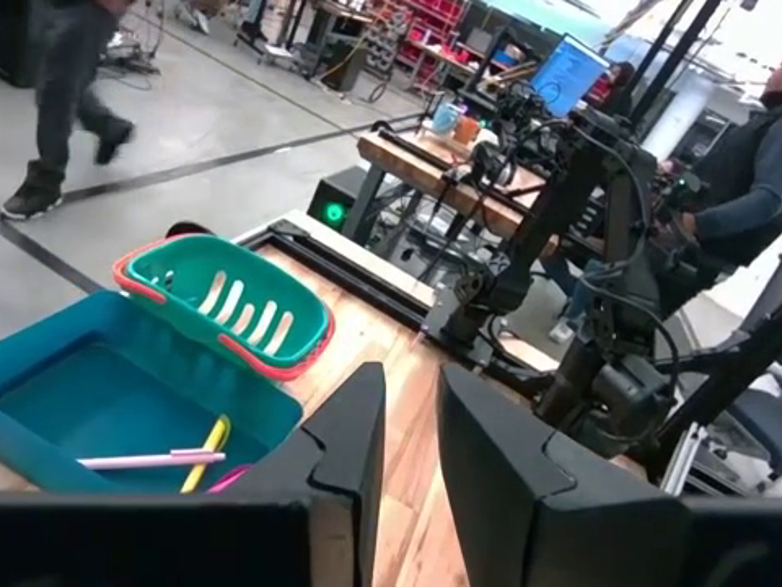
Query: Please give the three-axis offset from the jaws to the pink pen seen at 144,462. In m, please. A rough figure will do.
Result: 0.21 m to the left / 0.24 m down / 0.30 m forward
